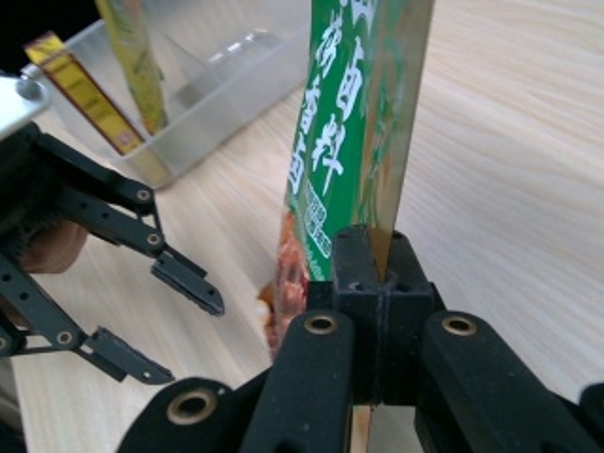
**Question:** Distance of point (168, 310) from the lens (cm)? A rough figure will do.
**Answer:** 29cm

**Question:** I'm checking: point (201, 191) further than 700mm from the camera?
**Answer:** no

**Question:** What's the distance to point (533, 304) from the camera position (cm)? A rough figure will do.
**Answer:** 21cm

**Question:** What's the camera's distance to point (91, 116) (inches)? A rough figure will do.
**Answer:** 12in

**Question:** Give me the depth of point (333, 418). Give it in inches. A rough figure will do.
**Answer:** 2in

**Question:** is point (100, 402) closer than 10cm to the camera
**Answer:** no

